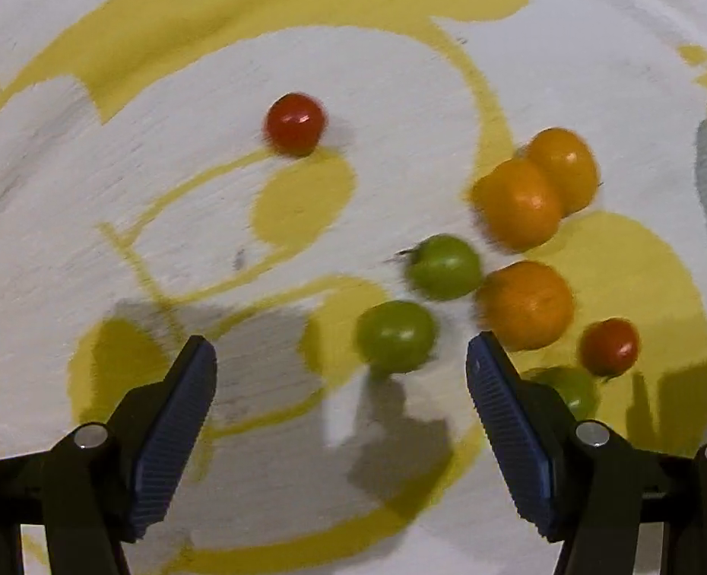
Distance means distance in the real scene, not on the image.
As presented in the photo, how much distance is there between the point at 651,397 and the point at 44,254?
309mm

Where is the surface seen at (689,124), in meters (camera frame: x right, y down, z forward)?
(0.234, -0.102, 0.247)

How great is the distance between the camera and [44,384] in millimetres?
172

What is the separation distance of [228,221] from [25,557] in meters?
0.193

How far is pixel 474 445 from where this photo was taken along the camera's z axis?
0.193 meters

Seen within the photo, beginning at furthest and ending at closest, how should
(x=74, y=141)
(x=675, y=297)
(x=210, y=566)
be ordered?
(x=675, y=297) > (x=74, y=141) > (x=210, y=566)

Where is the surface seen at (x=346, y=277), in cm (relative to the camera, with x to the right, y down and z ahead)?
(-0.3, -0.4, 20.5)

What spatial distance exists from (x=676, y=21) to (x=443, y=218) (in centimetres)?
29.1

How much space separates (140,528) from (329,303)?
0.459 feet

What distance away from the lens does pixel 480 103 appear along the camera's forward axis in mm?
235

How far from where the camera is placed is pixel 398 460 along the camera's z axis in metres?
0.188

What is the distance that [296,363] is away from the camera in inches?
7.61

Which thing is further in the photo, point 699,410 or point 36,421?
point 699,410

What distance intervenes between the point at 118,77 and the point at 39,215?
0.085m

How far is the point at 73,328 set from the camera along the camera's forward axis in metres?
0.181

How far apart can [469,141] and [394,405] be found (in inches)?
5.38

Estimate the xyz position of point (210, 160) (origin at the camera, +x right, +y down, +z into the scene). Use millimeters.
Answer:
(-68, -59, 209)

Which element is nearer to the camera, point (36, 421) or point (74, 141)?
point (36, 421)

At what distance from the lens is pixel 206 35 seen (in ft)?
0.727

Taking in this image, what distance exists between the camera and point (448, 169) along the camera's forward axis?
22.4 cm

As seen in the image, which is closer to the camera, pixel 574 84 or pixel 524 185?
pixel 524 185

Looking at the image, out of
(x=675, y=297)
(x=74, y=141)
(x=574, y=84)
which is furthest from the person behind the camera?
(x=574, y=84)

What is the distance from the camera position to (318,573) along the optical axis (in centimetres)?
17.2
